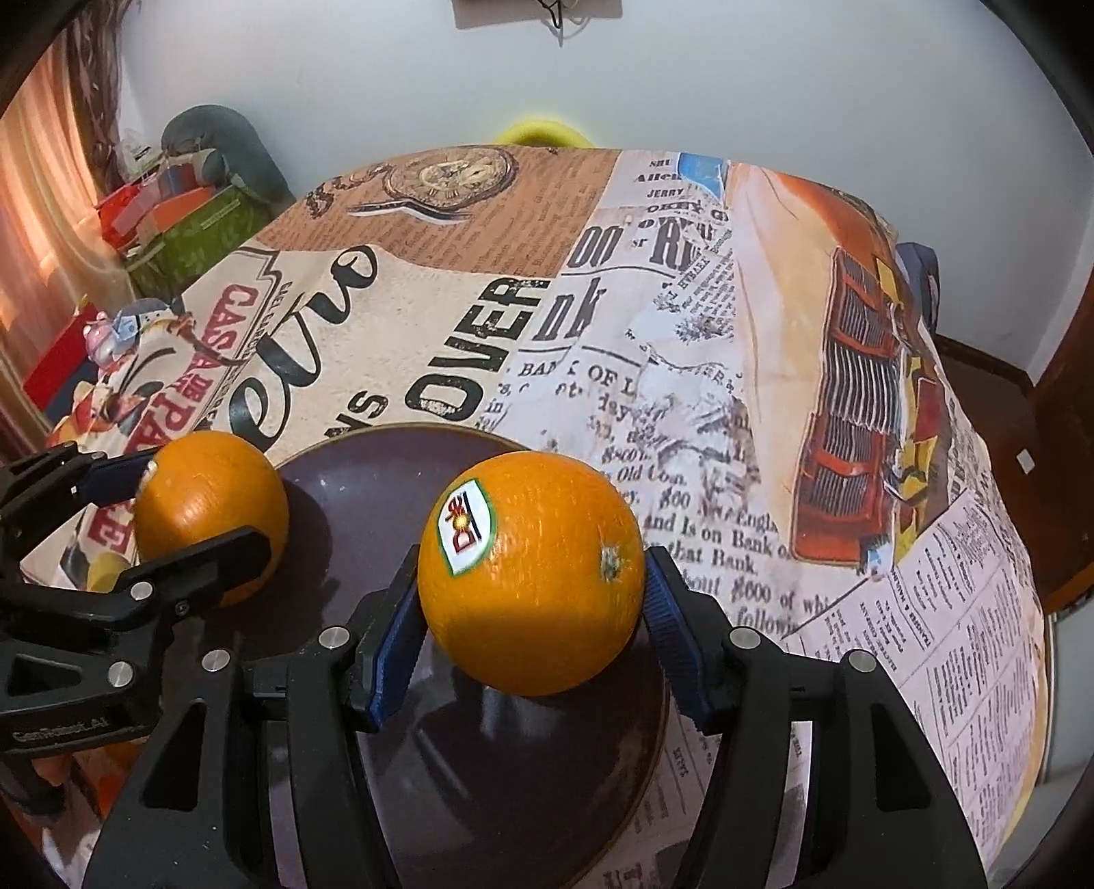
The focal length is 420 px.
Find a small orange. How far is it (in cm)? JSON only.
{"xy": [530, 560], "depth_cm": 8.4}
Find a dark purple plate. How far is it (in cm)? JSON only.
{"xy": [491, 788], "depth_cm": 10.0}
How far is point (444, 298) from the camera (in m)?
0.262
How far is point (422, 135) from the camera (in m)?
0.921
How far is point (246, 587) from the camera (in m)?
0.119
